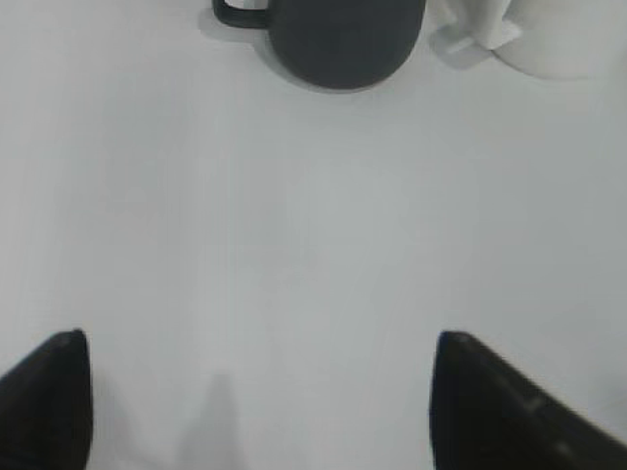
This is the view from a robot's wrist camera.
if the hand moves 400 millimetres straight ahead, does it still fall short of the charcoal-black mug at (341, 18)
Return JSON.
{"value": false}
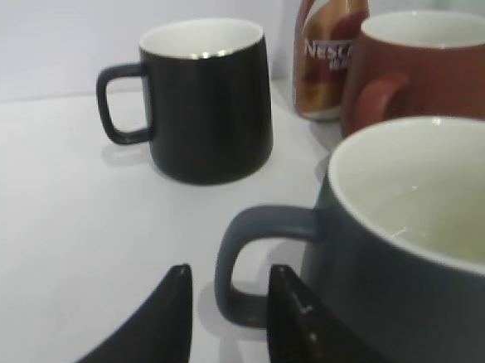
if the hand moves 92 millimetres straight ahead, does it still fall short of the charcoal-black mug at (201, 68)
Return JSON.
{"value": true}
